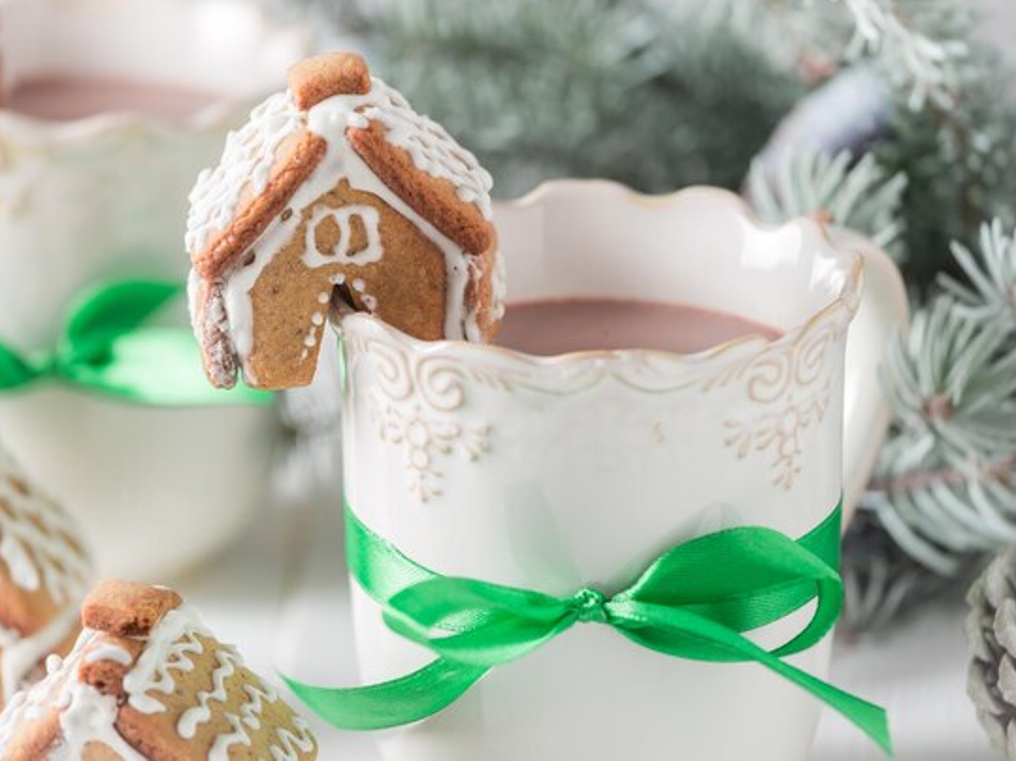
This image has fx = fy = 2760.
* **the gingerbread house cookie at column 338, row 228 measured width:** 5.4 cm
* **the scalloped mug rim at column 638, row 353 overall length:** 9.0 cm
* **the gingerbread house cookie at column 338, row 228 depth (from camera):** 46.3 cm
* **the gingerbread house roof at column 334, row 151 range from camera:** 45.7 cm
